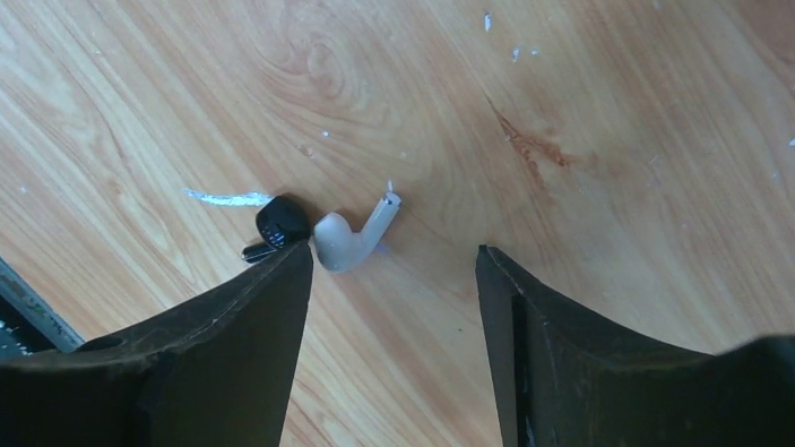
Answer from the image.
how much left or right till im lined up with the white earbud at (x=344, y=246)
Left by 16 mm.

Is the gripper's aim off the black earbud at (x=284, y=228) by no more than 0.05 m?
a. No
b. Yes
b.

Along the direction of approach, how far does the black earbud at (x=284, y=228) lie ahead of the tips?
7 mm.

